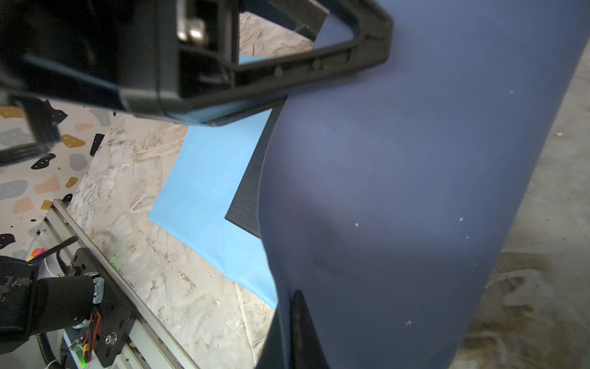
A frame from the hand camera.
Q1. The point at (100, 214) and the point at (462, 146): which one is nearer to the camera?
A1. Going with the point at (462, 146).

Q2. Determine whether the point at (64, 188) or the point at (201, 336) is closer to the camera.
A2. The point at (201, 336), it seems.

Q3. What depth would a depth sensor at the camera report for the point at (48, 227), in millimeters?
A3. 450mm.

Q4. I need to know: is the point at (216, 312) over 500mm from the camera?
A4. no

Q5. Is the gap between the camera and the point at (57, 164) smaller than 800mm?
A5. yes

